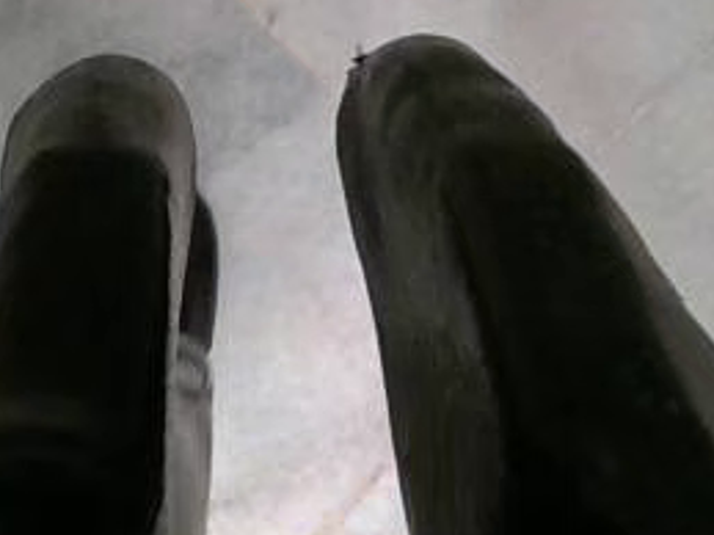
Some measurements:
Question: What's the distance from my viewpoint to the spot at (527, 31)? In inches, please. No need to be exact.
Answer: The depth is 25 inches.

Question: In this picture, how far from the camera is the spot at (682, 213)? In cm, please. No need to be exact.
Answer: It's roughly 69 centimeters from the lens.

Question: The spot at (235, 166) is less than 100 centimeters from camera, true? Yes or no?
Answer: yes

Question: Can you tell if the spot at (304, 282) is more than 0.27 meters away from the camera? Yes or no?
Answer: yes

